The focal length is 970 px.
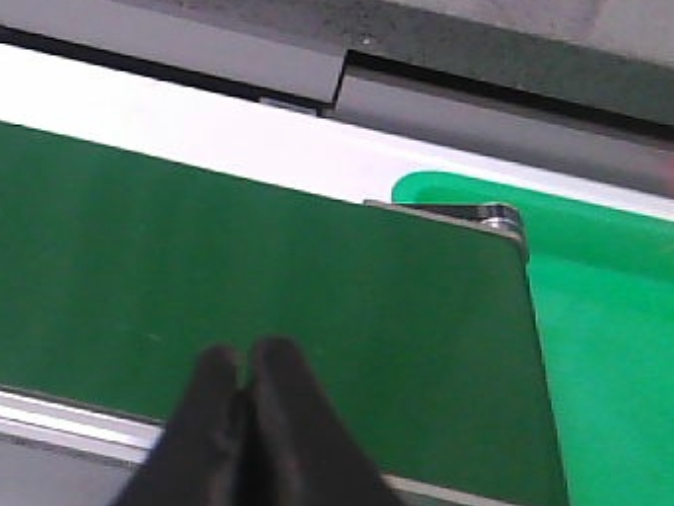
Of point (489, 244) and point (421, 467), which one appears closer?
point (421, 467)

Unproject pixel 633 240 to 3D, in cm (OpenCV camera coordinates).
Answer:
(16.5, -0.9, 57.1)

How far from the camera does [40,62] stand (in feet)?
1.973

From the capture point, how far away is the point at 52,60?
0.607m

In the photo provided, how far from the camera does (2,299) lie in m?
0.355

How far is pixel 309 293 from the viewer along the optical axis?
0.401m

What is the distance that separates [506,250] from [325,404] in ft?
1.207

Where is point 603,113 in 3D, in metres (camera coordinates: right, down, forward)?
(0.170, -0.090, 0.638)

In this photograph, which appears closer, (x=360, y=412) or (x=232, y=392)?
(x=232, y=392)

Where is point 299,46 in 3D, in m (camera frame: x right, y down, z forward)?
(-0.023, -0.132, 0.613)

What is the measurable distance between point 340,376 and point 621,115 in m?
0.346

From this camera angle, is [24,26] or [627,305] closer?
[627,305]

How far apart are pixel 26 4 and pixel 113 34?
0.058 meters

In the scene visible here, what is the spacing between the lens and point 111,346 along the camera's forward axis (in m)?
0.352

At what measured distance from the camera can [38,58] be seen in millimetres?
603

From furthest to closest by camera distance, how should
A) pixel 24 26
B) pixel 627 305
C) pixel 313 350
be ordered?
pixel 24 26, pixel 627 305, pixel 313 350

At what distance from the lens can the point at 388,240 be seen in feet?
1.445

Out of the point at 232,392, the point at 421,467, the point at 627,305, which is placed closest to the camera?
the point at 232,392

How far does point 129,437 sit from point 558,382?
0.245 metres

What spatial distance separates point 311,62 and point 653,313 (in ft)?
0.820

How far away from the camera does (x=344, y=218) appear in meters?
0.444

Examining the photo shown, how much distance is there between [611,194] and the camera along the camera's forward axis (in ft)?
2.129

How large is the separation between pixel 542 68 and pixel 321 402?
21.08 inches
